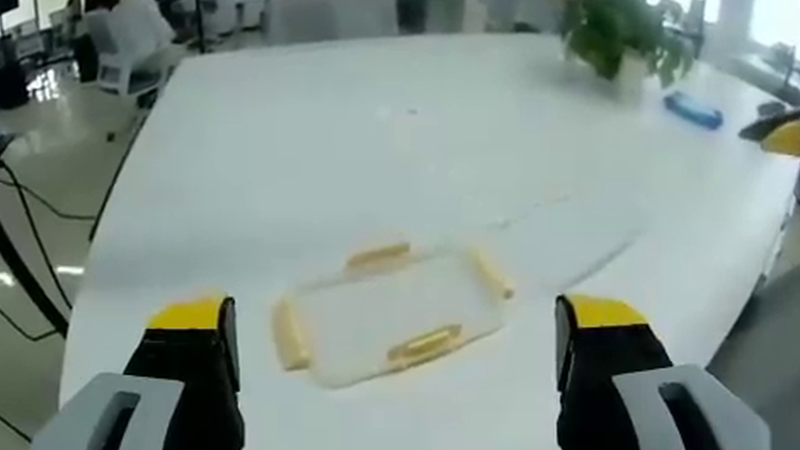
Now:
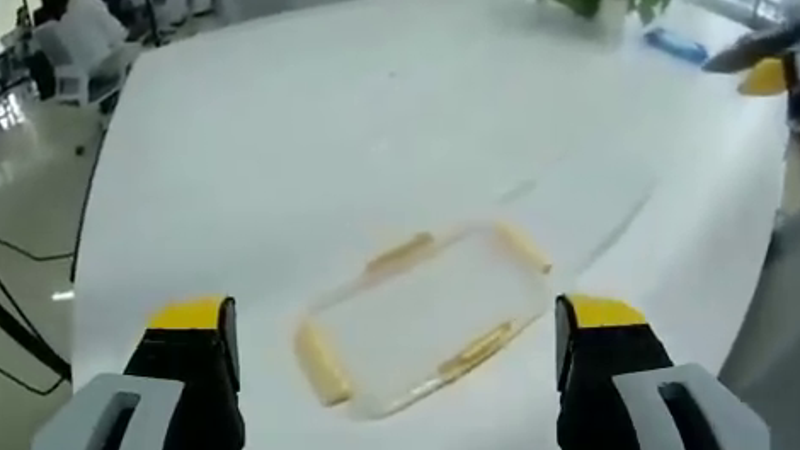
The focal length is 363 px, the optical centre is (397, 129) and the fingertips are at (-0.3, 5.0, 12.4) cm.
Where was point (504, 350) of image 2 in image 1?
[452, 354]
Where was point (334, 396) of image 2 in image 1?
[294, 362]
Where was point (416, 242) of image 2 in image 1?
[394, 249]
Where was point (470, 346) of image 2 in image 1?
[417, 339]
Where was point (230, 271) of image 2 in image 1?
[233, 254]
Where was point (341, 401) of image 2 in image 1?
[300, 368]
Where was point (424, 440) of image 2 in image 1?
[364, 415]
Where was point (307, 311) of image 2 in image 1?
[290, 292]
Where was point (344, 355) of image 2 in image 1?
[311, 332]
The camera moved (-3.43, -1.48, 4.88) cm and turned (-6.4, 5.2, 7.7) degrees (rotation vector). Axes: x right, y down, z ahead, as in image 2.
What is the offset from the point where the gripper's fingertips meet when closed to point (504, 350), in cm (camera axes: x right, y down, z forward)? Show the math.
Same point in image 1: (452, 354)
Lens distortion: too large to triangulate
Depth by eye ≈ 21.8 cm
Right of the camera ≈ 7.7 cm
Down from the camera ≈ 15.9 cm
Offset = (right, down, depth) - fingertips = (7.7, 15.9, 21.8) - (-0.3, 5.0, 12.4) = (8.0, 10.9, 9.4) cm
Would closing now pinch that exact spot? no
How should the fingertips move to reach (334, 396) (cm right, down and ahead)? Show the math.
Same point in image 1: (294, 362)
Lens distortion: too large to triangulate
Depth by eye ≈ 19.3 cm
Right of the camera ≈ -4.2 cm
Down from the camera ≈ 17.9 cm
Offset = (right, down, depth) - fingertips = (-4.2, 17.9, 19.3) - (-0.3, 5.0, 12.4) = (-3.9, 12.9, 6.9) cm
Would closing now pinch that exact spot? no
